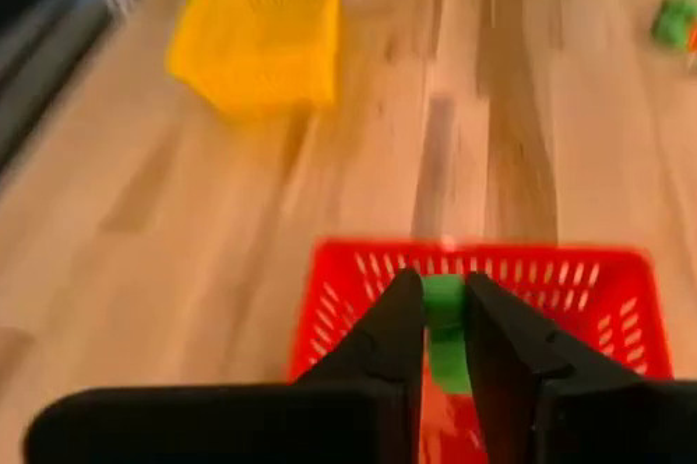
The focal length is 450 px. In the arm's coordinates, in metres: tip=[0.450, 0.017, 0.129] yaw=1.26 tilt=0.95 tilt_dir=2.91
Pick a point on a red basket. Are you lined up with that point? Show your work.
Red basket: pixel (588, 287)
Spot straight below the gripper: (457, 401)
Offset right in the image ≈ 0.066 m
Offset up in the image ≈ 0.045 m
Image right, in the arm's axes = (cos(yaw), sin(yaw)) = (cos(1.26), sin(1.26)) = (0.306, 0.952)
Image up, in the arm's axes = (-sin(yaw), cos(yaw)) = (-0.952, 0.306)
Move = offset right × image right + offset up × image up = 0.066 × (0.306, 0.952) + 0.045 × (-0.952, 0.306) = (-0.023, 0.077) m
Goal = tip + move = (0.450, 0.017) + (-0.023, 0.077) = (0.427, 0.094) m
Length of the move = √((-0.023)² + 0.077²) = 0.080 m
Lined up (within 0.02 m)? 0.080 ≥ 0.02, so no
